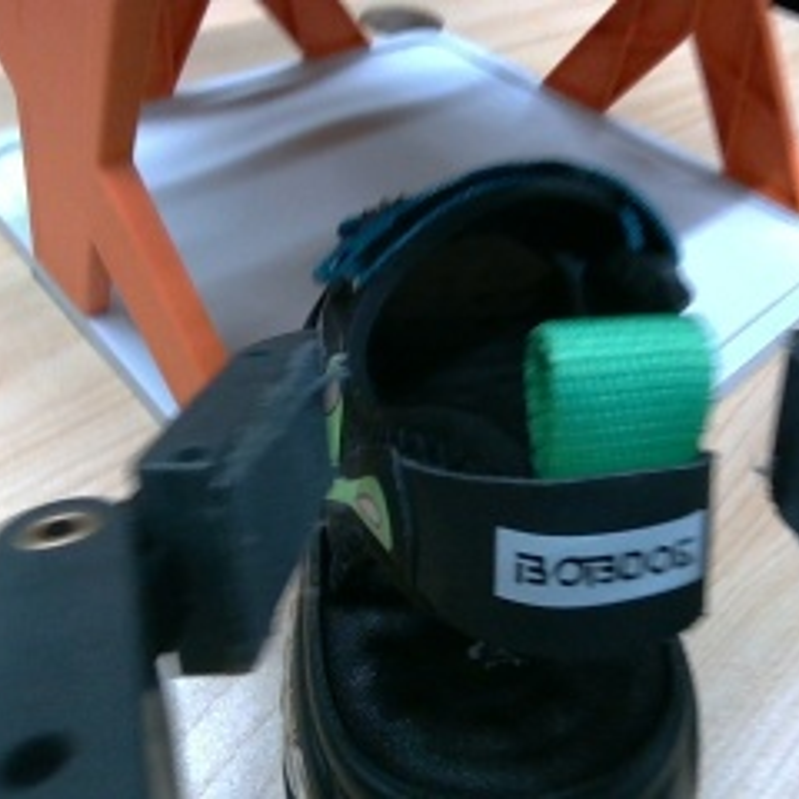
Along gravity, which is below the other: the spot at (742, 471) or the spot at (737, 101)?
The spot at (742, 471)
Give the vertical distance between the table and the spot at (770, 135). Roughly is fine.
Approximately 4 centimeters
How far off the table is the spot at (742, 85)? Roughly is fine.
Approximately 5 centimeters
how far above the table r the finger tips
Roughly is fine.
Approximately 9 centimeters
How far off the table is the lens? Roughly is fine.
Approximately 16 centimeters
